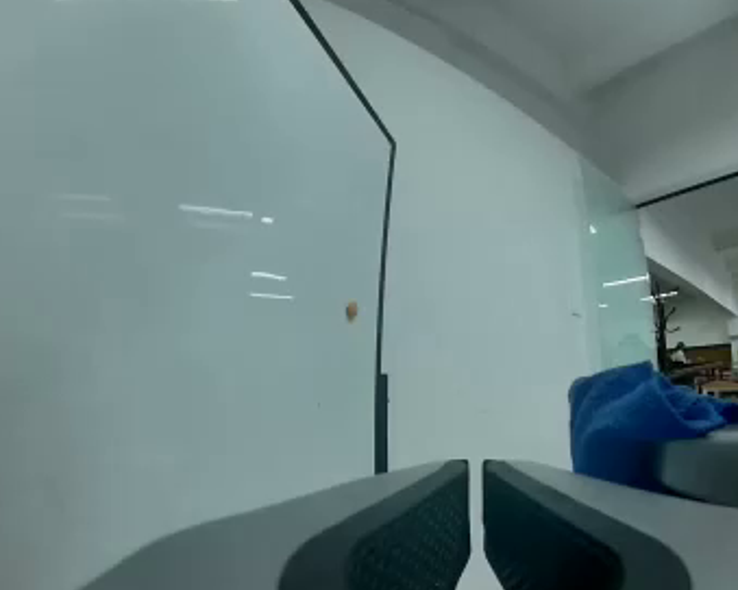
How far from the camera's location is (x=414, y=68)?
119.0 centimetres

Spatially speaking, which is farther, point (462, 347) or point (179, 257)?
point (462, 347)

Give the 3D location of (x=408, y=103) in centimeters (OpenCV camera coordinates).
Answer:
(10.9, -71.5, 113.7)

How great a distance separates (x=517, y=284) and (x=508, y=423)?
542 millimetres

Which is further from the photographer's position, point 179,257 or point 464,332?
point 464,332

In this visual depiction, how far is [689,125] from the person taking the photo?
4.516ft

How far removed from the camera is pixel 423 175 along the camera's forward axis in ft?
3.601

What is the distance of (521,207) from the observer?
1285mm

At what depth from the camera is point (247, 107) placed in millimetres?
417

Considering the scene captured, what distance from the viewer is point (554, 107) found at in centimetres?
186.1

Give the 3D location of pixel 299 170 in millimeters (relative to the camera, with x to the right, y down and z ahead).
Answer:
(-113, -189, 514)

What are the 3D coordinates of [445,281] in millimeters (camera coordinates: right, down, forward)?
(244, -43, 1053)

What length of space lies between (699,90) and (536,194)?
5.618ft

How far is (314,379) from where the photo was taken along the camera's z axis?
528 mm

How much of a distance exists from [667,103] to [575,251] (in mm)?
1590

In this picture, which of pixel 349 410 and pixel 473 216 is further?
pixel 473 216

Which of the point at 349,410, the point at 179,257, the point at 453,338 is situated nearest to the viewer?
the point at 179,257

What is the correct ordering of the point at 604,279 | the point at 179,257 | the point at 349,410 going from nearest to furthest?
the point at 179,257 → the point at 349,410 → the point at 604,279

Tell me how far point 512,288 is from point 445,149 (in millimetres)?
601

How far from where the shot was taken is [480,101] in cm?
131.3

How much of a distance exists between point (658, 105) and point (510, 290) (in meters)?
2.085

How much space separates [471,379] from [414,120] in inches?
37.42

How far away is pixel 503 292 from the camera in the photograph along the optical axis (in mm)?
1154
